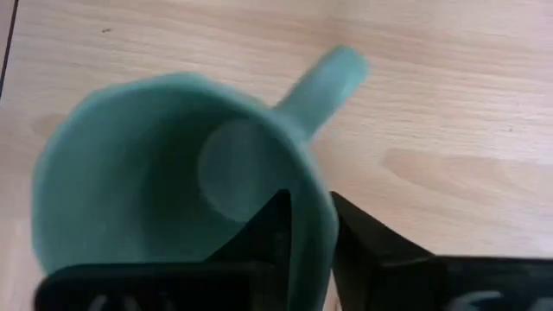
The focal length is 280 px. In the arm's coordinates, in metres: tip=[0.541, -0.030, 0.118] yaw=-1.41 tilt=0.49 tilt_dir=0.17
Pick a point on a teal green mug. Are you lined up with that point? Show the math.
Teal green mug: at (216, 160)
Spot straight below the gripper: (298, 200)
Offset right in the image ≈ -0.050 m
Offset up in the image ≈ 0.024 m
Image right, in the arm's axes = (cos(yaw), sin(yaw)) = (cos(-1.41), sin(-1.41)) = (0.160, -0.987)
Image up, in the arm's axes = (-sin(yaw), cos(yaw)) = (0.987, 0.160)
Move = offset right · image right + offset up · image up = -0.050 · (0.160, -0.987) + 0.024 · (0.987, 0.160) = (0.016, 0.053) m
New position = tip + move = (0.541, -0.030) + (0.016, 0.053) = (0.557, 0.023) m
Distance to move = √(0.016² + 0.053²) = 0.055 m
Lined up (within 0.02 m)? 0.055 ≥ 0.02, so no
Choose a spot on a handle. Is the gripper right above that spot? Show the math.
Handle: at (329, 83)
Spot straight below the gripper: (298, 200)
Offset right in the image ≈ 0.021 m
Offset up in the image ≈ 0.077 m
Image right, in the arm's axes = (cos(yaw), sin(yaw)) = (cos(-1.41), sin(-1.41)) = (0.160, -0.987)
Image up, in the arm's axes = (-sin(yaw), cos(yaw)) = (0.987, 0.160)
Move = offset right · image right + offset up · image up = 0.021 · (0.160, -0.987) + 0.077 · (0.987, 0.160) = (0.079, -0.008) m
New position = tip + move = (0.541, -0.030) + (0.079, -0.008) = (0.620, -0.038) m
Distance to move = √(0.079² + (-0.008)²) = 0.079 m
Lined up (within 0.02 m)? 0.079 ≥ 0.02, so no
